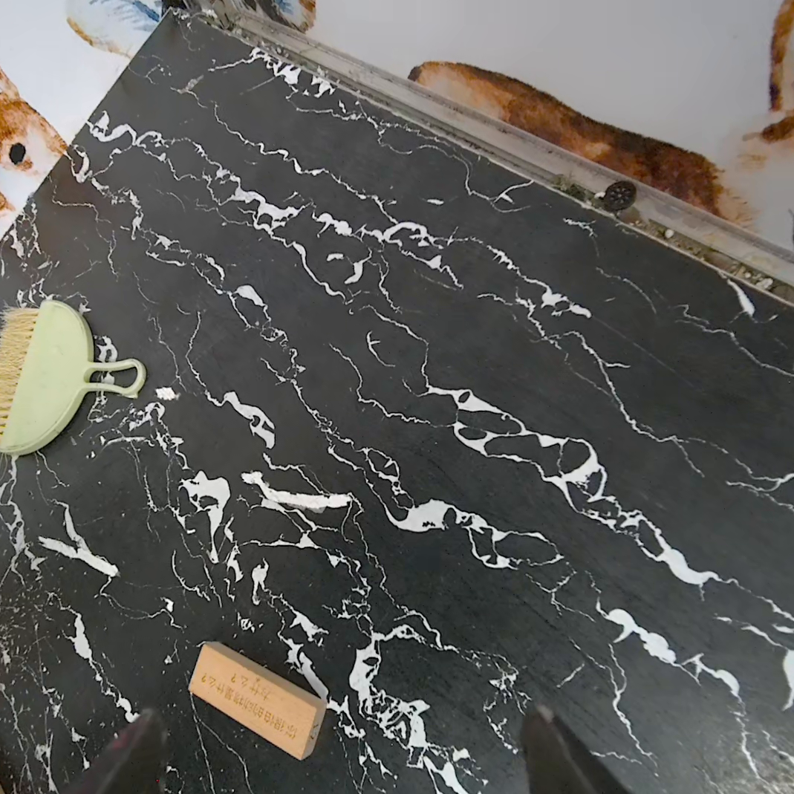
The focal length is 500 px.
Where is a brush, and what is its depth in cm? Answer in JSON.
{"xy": [42, 379], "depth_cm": 38.8}
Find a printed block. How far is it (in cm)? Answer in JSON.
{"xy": [258, 700], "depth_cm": 26.1}
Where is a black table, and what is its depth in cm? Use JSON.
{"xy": [582, 385], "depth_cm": 25.1}
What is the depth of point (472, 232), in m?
0.292
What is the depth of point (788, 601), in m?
0.204
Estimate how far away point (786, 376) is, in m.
0.221
